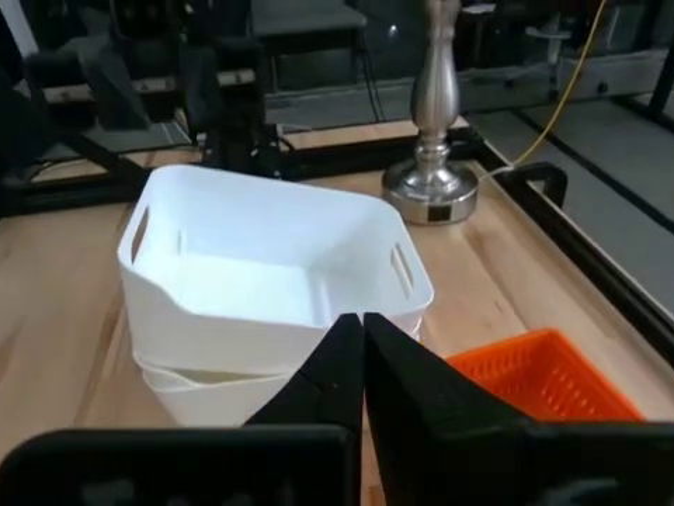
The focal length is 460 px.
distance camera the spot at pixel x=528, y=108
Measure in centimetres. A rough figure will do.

305 cm

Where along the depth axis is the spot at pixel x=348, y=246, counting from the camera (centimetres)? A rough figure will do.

40 cm

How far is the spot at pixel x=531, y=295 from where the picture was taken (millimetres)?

465 mm

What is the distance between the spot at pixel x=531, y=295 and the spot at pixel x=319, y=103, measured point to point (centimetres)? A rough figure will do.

301 cm

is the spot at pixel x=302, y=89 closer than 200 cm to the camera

nope

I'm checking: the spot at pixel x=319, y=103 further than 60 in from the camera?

yep

